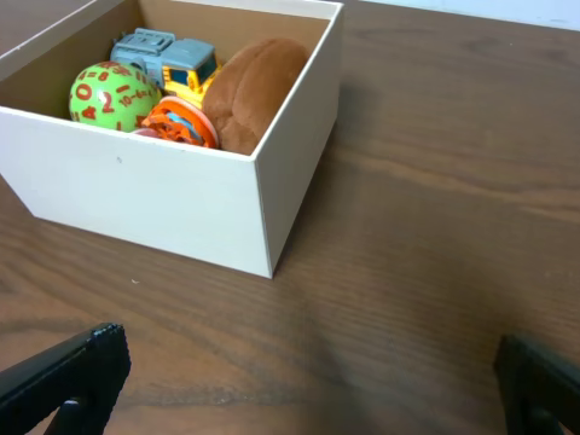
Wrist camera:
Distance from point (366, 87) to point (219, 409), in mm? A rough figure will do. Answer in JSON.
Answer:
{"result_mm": 326}
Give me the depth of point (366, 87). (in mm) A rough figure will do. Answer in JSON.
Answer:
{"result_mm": 401}
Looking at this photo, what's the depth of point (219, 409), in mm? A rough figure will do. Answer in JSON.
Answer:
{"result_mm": 207}
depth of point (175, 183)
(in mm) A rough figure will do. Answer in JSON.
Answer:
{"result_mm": 208}
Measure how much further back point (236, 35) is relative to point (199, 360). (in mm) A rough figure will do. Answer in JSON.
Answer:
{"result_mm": 101}
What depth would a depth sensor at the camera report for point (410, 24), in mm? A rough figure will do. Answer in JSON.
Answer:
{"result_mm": 496}
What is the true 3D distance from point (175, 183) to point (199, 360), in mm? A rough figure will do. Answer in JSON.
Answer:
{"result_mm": 101}
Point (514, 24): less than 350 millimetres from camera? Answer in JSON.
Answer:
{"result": false}
